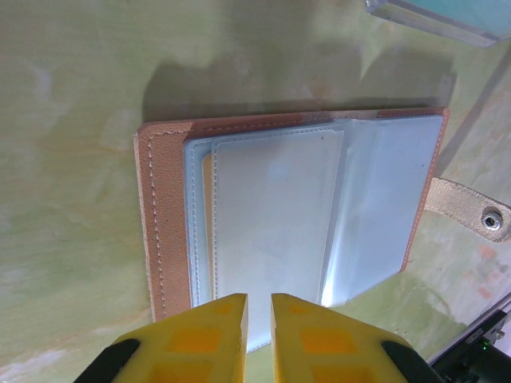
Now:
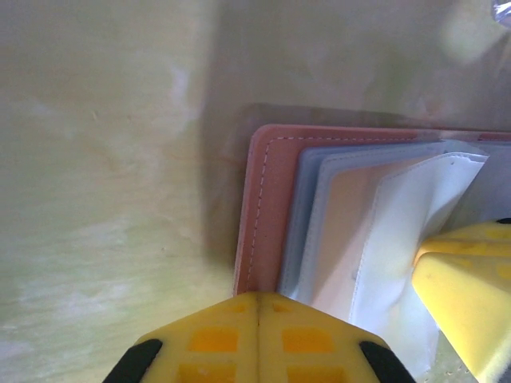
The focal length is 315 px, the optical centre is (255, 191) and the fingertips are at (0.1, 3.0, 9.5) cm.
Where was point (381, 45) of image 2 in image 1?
[252, 39]
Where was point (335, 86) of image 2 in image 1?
[210, 78]
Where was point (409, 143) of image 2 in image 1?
[296, 125]
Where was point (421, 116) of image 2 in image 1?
[308, 101]
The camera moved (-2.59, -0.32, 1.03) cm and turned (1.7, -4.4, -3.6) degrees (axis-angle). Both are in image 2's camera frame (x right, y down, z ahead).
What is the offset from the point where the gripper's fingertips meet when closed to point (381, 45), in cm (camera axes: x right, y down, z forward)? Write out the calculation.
In image 1: (252, 39)
Lens distortion: small
Without the rotation = (252, 39) rotated by (-1.7, 4.4, 3.6) degrees = (285, 51)
Disparity in x = 285 − 381 = -96 px
Pixels from centre = 285 − 255 = 30 px
Depth = (focal length × move right − pixels from centre × move ahead) ÷ disparity = (315 × (-2.59) − 30 × 1.03) ÷ (-96) = (-815.85 − 30.9) ÷ (-96) = -846.75 ÷ (-96) = 8.8 cm
Right of the camera = (x − centre x) × depth ÷ focal length = (381 − 255) × 8.8 ÷ 315 = 3.5 cm
Down from the camera = (y − centre y) × depth ÷ focal length = (45 − 191) × 8.8 ÷ 315 = -4.1 cm
From the fingertips = (right, down, depth) − fingertips = (3.5, -4.1, 8.8) − (0.1, 3.0, 9.5) = (3.4, -7.1, -0.7) cm
Between the fingers? no
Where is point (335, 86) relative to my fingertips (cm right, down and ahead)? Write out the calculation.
In image 1: (210, 78)
Lens distortion: small
Without the rotation = (210, 78) rotated by (-1.7, 4.4, 3.6) degrees = (242, 87)
Disparity in x = 242 − 335 = -93 px
Pixels from centre = 242 − 255 = -13 px
Depth = (focal length × move right − pixels from centre × move ahead) ÷ disparity = (315 × (-2.59) − (-13) × 1.03) ÷ (-93) = (-815.85 − (-13.39)) ÷ (-93) = -802.46 ÷ (-93) = 8.6 cm
Right of the camera = (x − centre x) × depth ÷ focal length = (335 − 255) × 8.6 ÷ 315 = 2.2 cm
Down from the camera = (y − centre y) × depth ÷ focal length = (86 − 191) × 8.6 ÷ 315 = -2.9 cm
From the fingertips = (right, down, depth) − fingertips = (2.2, -2.9, 8.6) − (0.1, 3.0, 9.5) = (2.1, -5.9, -0.9) cm
Between the fingers? no
